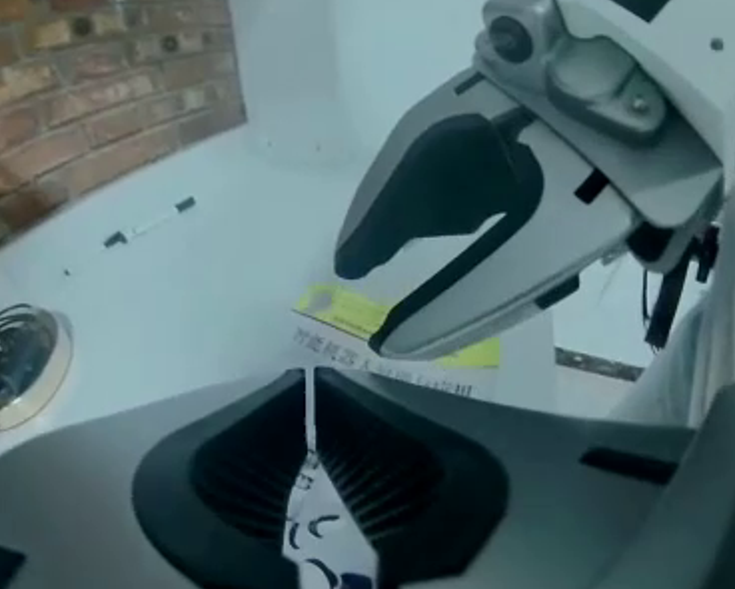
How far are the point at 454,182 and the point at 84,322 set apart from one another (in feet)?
1.273

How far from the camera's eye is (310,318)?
0.271m

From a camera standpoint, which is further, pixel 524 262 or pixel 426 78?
pixel 426 78

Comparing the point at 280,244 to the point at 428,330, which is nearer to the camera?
the point at 428,330

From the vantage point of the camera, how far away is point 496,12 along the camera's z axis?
7.1 centimetres

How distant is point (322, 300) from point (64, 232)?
1.240 ft

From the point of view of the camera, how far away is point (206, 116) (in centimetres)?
51.0

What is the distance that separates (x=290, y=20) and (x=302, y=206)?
356 mm

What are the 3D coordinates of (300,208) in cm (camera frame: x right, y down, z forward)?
(-10.0, -12.9, 43.5)

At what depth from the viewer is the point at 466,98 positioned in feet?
0.360

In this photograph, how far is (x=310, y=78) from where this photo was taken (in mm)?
459

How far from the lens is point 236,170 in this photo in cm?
53.4

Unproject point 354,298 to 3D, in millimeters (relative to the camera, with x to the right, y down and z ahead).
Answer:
(-12, 4, 289)

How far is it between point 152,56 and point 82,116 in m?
0.177

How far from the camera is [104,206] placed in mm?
326

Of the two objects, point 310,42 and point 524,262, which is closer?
point 524,262

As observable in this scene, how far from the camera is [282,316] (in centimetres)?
27.7

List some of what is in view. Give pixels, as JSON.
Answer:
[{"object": "book", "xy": [330, 564]}]
